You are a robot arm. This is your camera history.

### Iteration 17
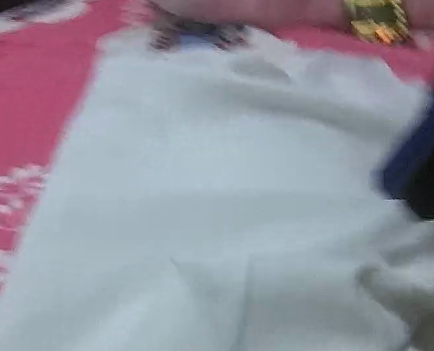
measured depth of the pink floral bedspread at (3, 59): 582 mm
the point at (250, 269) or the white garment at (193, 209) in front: the point at (250, 269)
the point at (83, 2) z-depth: 782 mm
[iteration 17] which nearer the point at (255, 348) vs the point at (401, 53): the point at (255, 348)

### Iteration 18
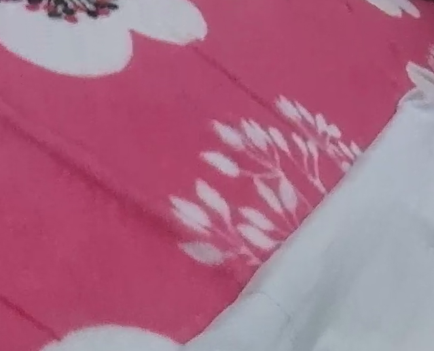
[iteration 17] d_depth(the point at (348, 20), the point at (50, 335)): 343 mm

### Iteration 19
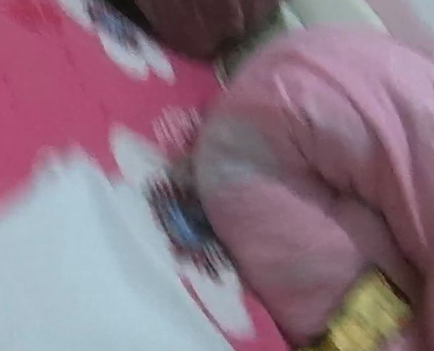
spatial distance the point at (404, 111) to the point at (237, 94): 164 mm
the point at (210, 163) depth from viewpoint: 490 mm
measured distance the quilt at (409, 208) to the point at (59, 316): 361 mm
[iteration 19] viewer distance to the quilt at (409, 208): 465 mm
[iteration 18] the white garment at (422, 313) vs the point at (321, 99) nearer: the white garment at (422, 313)
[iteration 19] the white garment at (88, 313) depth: 253 mm
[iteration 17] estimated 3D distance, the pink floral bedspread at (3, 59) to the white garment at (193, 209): 442 mm
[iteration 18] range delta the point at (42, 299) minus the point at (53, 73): -93 mm
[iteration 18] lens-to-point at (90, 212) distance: 216 mm
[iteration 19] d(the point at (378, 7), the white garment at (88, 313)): 1311 mm
